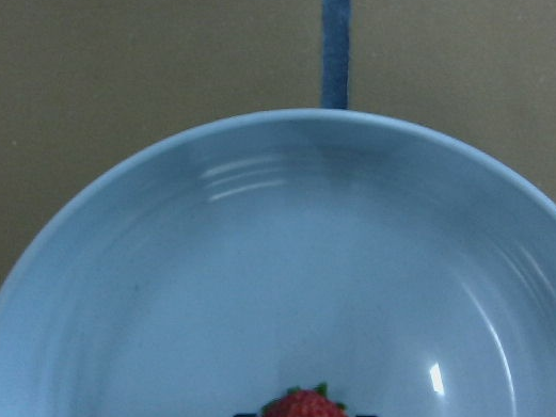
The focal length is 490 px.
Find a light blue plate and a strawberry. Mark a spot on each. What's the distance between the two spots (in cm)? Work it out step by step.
Light blue plate: pixel (269, 252), depth ≈ 15.8 cm
Strawberry: pixel (304, 414), depth ≈ 14.9 cm
Difference across the image ≈ 4.9 cm
Depth difference = 15.8 - 14.9 = 0.9 cm
Total distance = √(difference across the image² + depth difference²) = √(4.9² + 0.9²) = 5.0 cm
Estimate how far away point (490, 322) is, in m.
0.157
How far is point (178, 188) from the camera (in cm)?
14.8
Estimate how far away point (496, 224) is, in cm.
14.8
